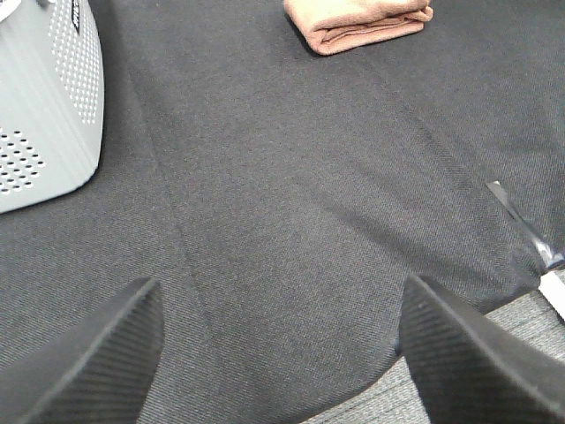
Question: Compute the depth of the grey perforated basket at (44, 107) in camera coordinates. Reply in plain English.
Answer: From the viewpoint of this photo, the grey perforated basket at (44, 107) is 34.9 centimeters away.

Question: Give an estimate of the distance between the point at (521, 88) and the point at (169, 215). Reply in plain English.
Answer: Measured in 3D, the distance from the point at (521, 88) to the point at (169, 215) is 41.6 centimeters.

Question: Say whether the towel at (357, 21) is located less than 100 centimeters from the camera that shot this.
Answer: Yes

